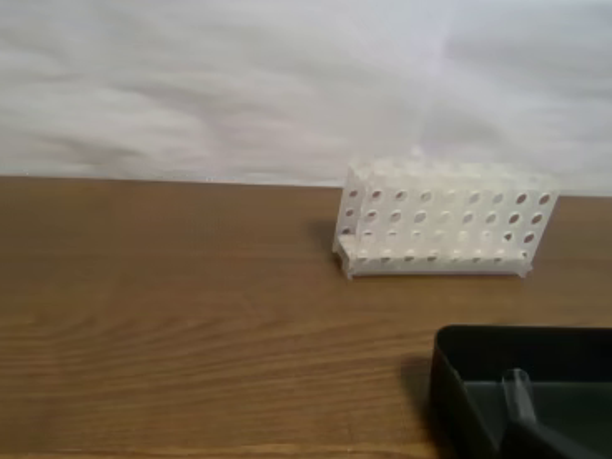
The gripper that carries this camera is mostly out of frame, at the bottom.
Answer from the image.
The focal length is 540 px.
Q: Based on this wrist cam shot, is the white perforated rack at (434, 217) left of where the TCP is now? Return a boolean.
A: False
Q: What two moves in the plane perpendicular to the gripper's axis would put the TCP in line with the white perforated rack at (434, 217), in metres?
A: right by 0.165, then down by 0.104
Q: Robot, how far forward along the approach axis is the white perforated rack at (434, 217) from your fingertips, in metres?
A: 0.360
